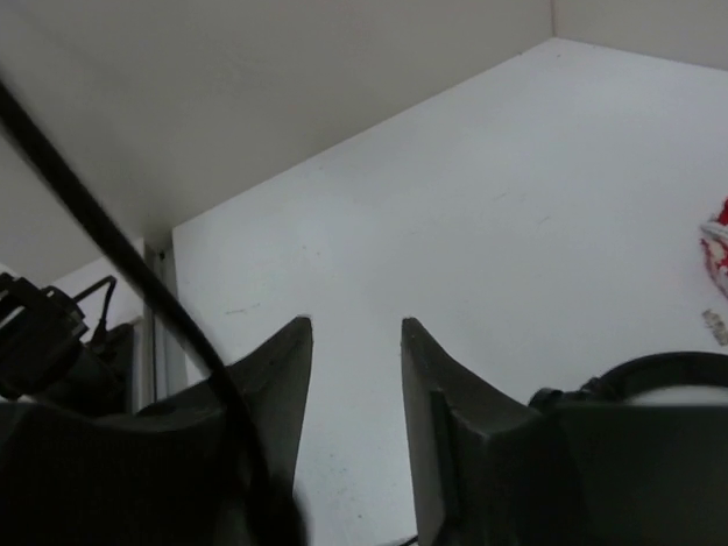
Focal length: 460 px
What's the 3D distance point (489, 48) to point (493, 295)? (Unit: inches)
20.0 inches
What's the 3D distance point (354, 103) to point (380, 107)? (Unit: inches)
1.7 inches
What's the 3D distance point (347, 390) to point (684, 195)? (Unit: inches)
13.7 inches
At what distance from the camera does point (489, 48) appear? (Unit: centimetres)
72.1 centimetres
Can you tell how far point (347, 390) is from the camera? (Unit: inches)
14.7 inches
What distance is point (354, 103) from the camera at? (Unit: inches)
27.0 inches
